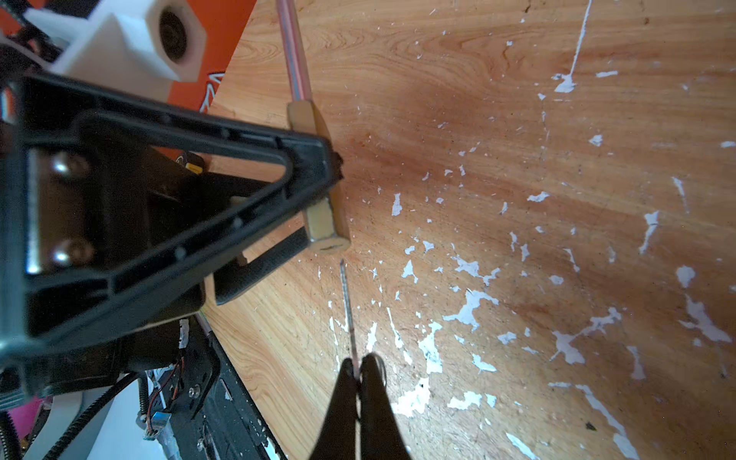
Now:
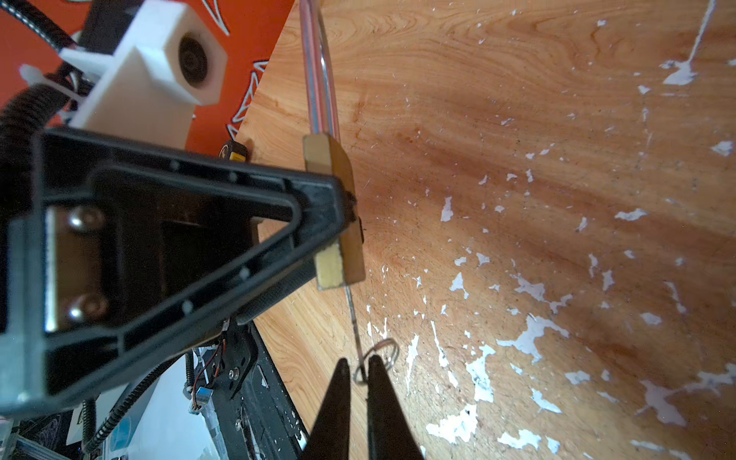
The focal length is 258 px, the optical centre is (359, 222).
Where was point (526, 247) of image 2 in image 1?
[462, 231]
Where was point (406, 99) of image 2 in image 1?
[357, 107]
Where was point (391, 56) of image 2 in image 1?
[343, 69]
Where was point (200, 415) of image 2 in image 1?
[157, 443]
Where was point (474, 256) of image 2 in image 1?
[421, 244]
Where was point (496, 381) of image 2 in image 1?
[444, 352]
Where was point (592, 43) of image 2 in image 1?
[503, 59]
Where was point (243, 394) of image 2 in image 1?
[205, 411]
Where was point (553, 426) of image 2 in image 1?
[490, 383]
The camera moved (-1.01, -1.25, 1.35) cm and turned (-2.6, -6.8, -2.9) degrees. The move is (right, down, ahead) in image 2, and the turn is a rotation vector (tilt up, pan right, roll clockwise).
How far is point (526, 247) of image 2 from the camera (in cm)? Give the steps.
Match in image 1: (462, 231)
Lens distortion: small
Corrected for the turn = (462, 231) rotated by (2.6, 6.8, 2.9) degrees = (499, 226)
Parallax in x = 499 - 526 = -27 px
Pixels from centre = 499 - 359 = 140 px
Depth = (focal length * move right - pixels from centre * move ahead) / parallax = (258 * (-1.01) - 140 * 1.35) / (-27) = (-260.58 - 189) / (-27) = -449.58 / (-27) = 16.7 cm
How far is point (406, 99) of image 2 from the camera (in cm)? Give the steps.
Match in image 1: (357, 107)
Lens distortion: small, but non-square pixels can throw off triangulation
Depth by eye: about 26.1 cm
